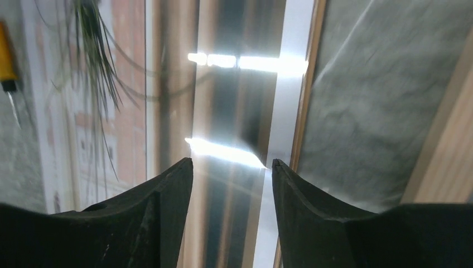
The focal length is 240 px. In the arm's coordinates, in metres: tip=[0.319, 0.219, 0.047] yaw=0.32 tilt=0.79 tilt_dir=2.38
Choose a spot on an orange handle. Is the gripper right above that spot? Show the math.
Orange handle: pixel (7, 73)
Going straight down, the gripper lands at: (252, 150)
Gap right in the picture ≈ -0.307 m
Gap up in the picture ≈ 0.062 m
Picture right, in the arm's axes = (cos(yaw), sin(yaw)) = (cos(0.32), sin(0.32)) = (0.949, 0.315)
Picture up, in the arm's axes = (-sin(yaw), cos(yaw)) = (-0.315, 0.949)
Move = gap right * picture right + gap up * picture up = -0.307 * (0.949, 0.315) + 0.062 * (-0.315, 0.949) = (-0.311, -0.038) m
Target = tip + move = (0.319, 0.219) + (-0.311, -0.038) = (0.008, 0.181) m
Length of the move = sqrt((-0.311)^2 + (-0.038)^2) = 0.313 m
Lined up (within 0.02 m)? 0.313 >= 0.02, so no
